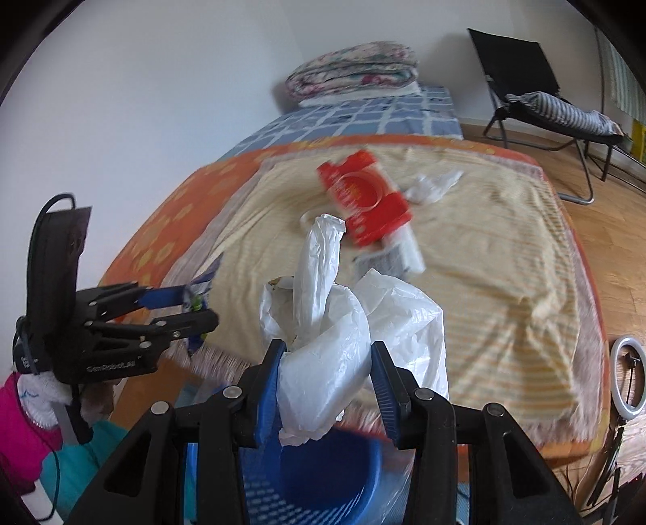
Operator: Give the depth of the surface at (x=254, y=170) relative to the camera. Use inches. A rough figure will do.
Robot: 24in
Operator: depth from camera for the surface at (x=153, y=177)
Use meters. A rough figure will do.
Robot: 0.74m
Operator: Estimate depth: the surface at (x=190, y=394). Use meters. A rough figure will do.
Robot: 0.58m
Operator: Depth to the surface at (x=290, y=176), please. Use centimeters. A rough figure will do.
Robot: 49cm
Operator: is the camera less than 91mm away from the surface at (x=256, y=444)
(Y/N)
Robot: Y
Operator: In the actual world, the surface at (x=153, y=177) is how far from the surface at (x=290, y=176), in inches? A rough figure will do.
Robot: 26in
